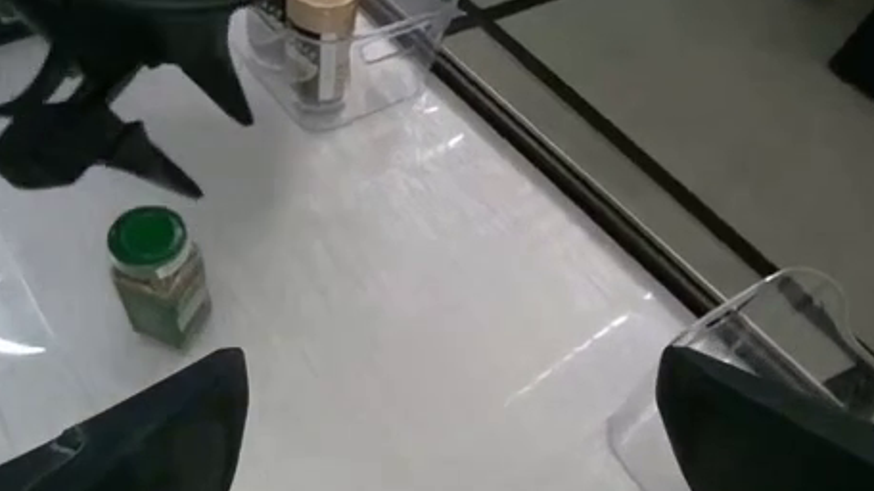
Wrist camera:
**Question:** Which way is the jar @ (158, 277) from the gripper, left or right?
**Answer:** left

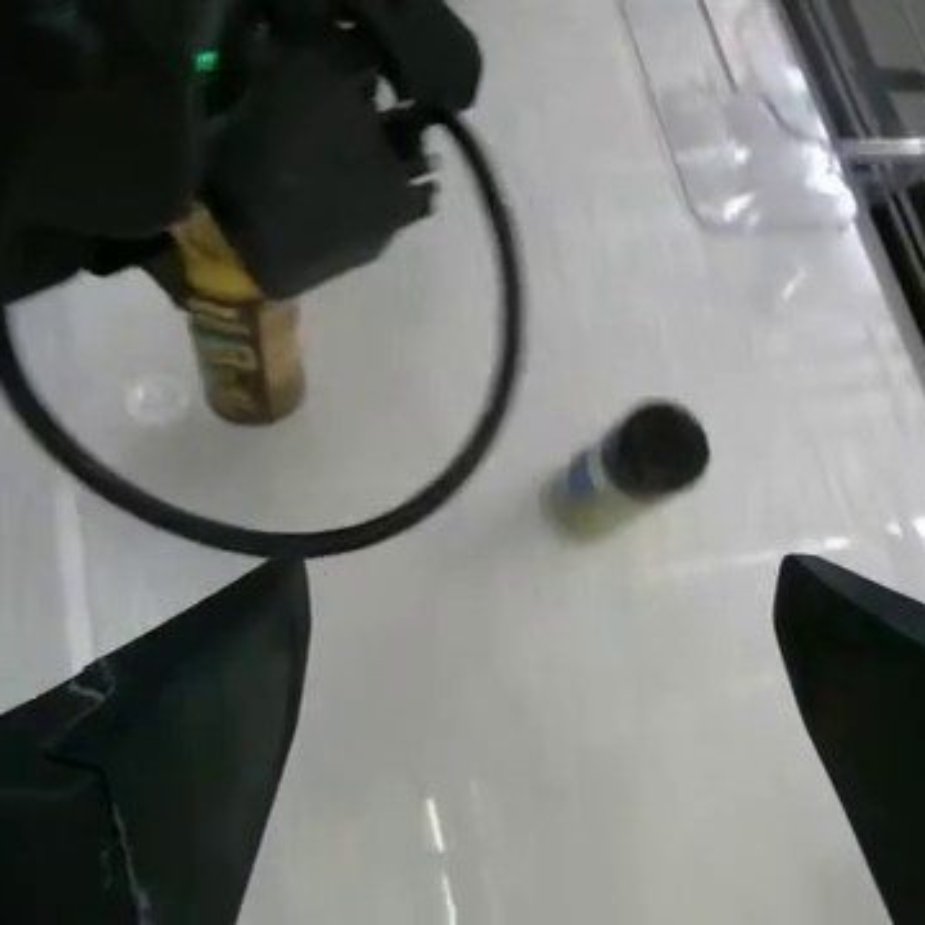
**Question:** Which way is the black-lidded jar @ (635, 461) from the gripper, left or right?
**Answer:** right

